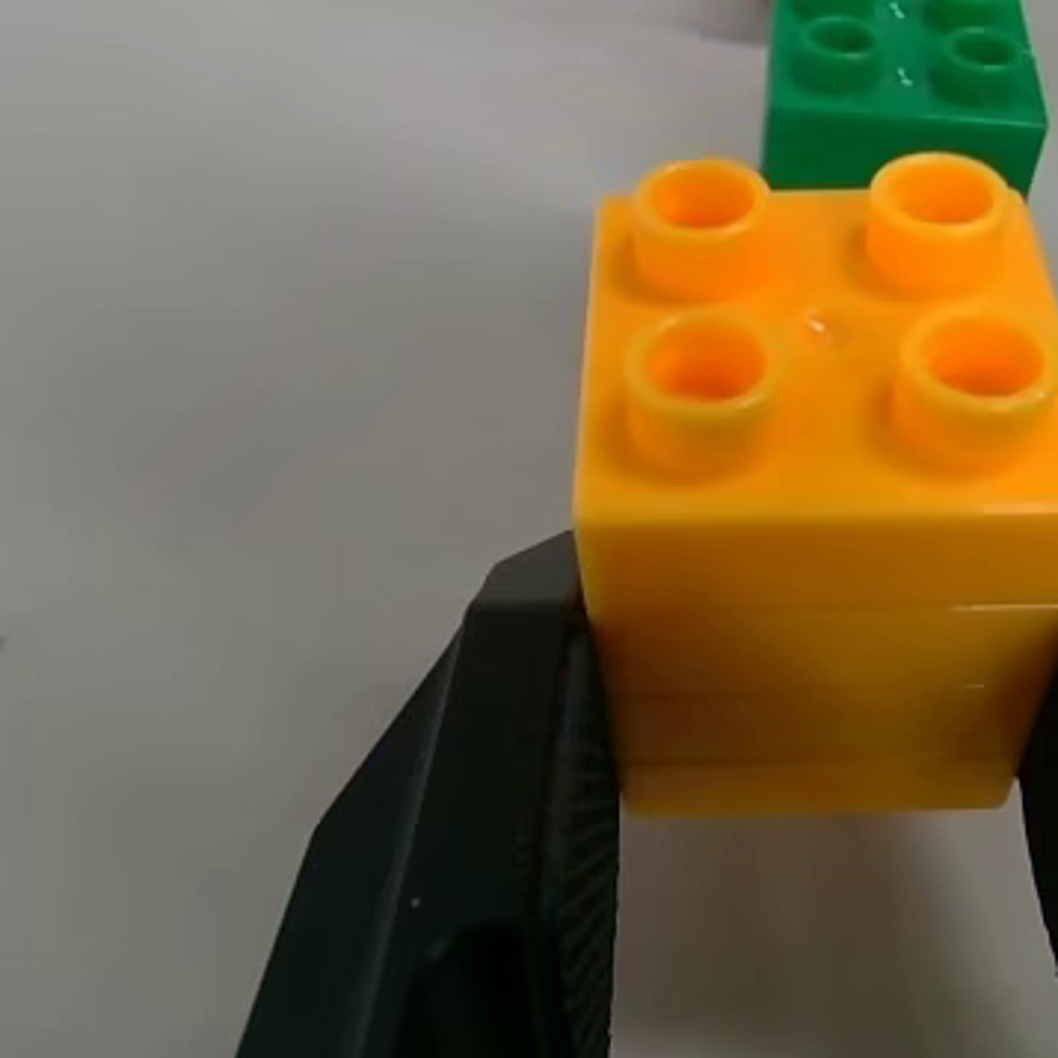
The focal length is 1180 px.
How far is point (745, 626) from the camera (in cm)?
7.7
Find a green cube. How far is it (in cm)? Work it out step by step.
Pixel: (887, 69)
Opposite edges: (769, 70), (1036, 73)
Size in the image = √((1036 − 769)² + (73 − 70)²) = 267 px
True size ≈ 3.1 cm
Depth = focal length × true size / size in the image = 1180 × 3.1 / 267 = 13.7 cm
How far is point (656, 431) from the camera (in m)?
0.071
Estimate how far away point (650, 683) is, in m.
0.081
